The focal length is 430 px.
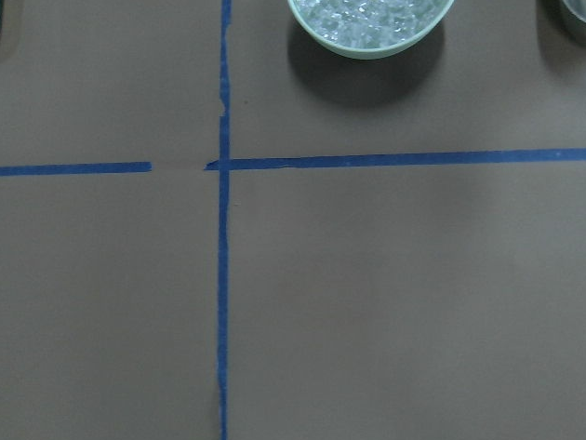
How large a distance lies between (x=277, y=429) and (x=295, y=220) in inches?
7.22

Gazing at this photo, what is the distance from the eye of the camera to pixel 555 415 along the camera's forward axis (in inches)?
13.30

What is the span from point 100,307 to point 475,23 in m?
0.42

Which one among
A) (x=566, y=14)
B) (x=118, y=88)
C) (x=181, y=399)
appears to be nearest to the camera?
(x=566, y=14)

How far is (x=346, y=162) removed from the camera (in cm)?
37.6

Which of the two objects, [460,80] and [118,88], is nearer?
[460,80]

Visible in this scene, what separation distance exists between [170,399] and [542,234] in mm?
351

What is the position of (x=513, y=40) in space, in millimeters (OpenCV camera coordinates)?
(184, -150, 357)

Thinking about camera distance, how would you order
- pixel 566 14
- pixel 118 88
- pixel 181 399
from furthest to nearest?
pixel 118 88 > pixel 181 399 > pixel 566 14

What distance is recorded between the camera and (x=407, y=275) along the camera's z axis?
0.36 meters

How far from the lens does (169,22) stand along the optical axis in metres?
0.41

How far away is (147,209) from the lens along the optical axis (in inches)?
16.01

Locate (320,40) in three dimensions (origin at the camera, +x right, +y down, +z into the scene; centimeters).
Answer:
(2.1, -13.8, 33.0)

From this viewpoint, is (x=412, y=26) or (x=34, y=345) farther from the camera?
(x=34, y=345)

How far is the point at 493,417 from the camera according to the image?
346mm

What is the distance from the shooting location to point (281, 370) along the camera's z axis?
0.38m

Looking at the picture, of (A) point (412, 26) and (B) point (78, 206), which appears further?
(B) point (78, 206)

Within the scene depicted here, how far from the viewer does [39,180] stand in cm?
42.8

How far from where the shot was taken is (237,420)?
381 millimetres

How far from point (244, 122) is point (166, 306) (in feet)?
0.60

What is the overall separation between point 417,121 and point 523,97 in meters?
0.09

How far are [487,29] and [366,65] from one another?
104 millimetres

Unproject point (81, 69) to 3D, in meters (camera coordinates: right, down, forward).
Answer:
(-0.210, -0.150, 0.426)
